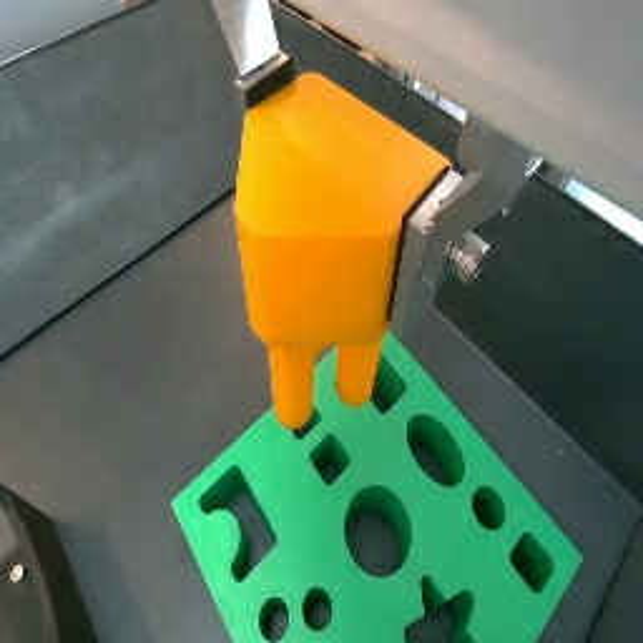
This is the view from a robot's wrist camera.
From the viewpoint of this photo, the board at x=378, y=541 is 349mm away.
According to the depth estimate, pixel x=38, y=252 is 450mm from the camera.
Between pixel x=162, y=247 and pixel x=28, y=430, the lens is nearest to pixel x=28, y=430.
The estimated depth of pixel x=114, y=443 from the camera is 394mm.
